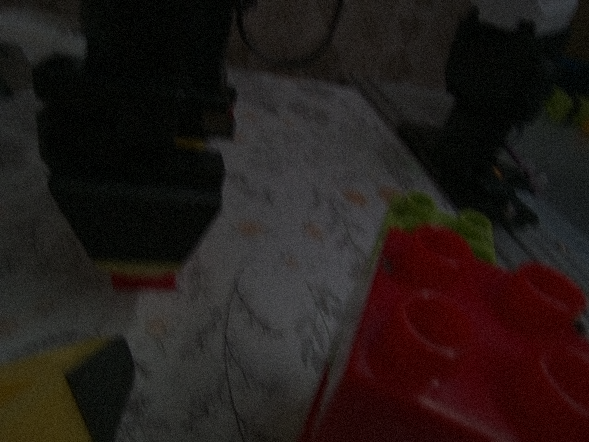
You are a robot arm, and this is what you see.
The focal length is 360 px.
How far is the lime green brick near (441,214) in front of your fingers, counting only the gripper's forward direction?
3.1 cm
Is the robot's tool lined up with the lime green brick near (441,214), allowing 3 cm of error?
no
